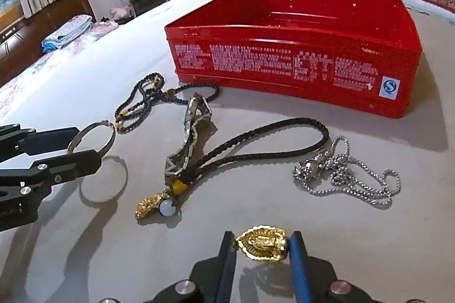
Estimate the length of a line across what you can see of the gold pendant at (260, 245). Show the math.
Real size ≈ 1.8 cm
Edge pixels: (260, 261), (261, 225)
Size in the image = √((261 − 260)² + (261 − 225)²) = 36 px
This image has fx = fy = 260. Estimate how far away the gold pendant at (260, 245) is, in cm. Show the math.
Distance from the camera = focal length × real size ÷ size in the image = 260 × 1.8 ÷ 36 = 13.0 cm
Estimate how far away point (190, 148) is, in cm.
18.0
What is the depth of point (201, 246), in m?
0.145
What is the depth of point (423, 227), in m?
0.139
